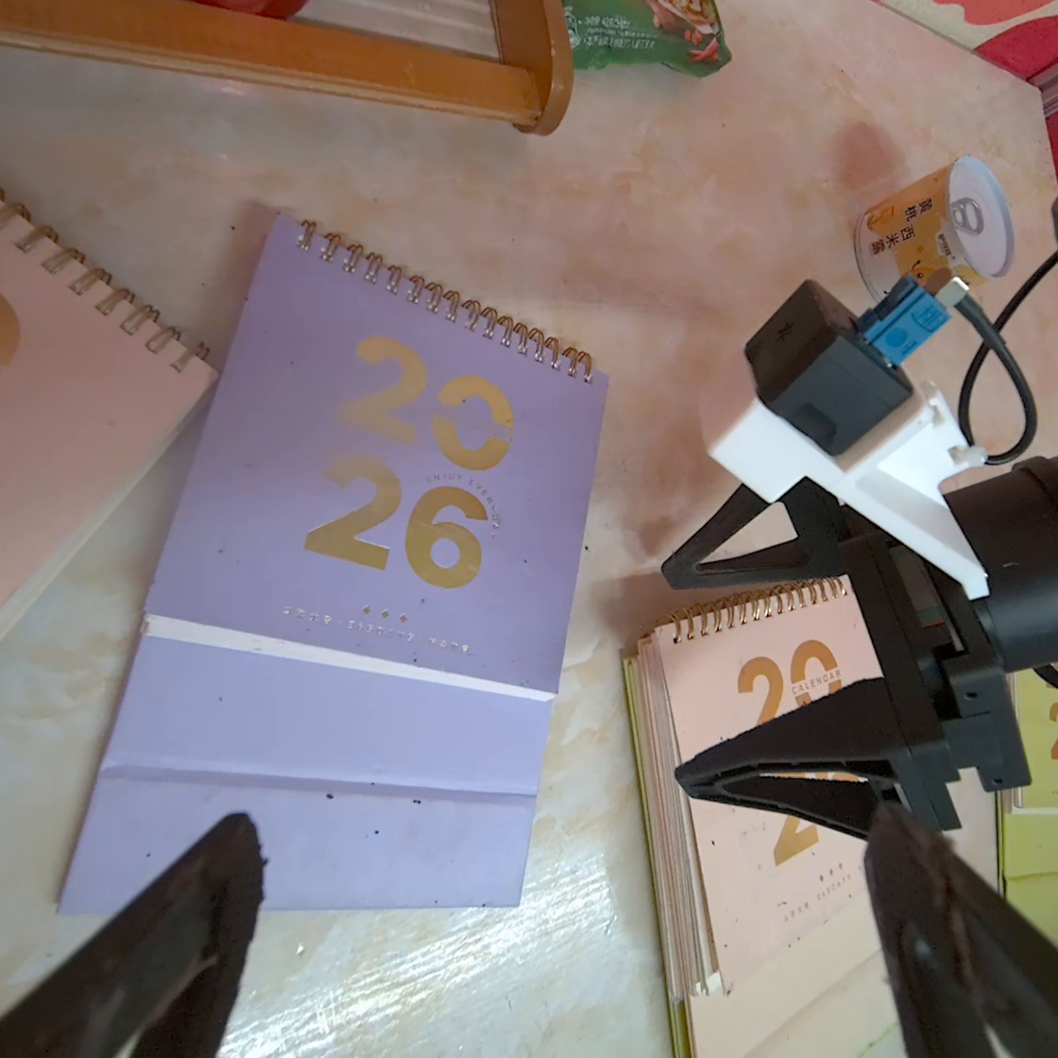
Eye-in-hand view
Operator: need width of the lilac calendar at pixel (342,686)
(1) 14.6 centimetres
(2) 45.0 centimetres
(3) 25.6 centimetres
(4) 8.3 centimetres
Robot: 1
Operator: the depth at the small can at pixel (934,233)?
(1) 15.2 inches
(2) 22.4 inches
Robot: 1
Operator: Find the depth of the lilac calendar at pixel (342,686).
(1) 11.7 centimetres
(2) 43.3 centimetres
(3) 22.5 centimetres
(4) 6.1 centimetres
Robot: 3
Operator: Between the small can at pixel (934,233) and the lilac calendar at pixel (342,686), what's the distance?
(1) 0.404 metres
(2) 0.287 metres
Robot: 1
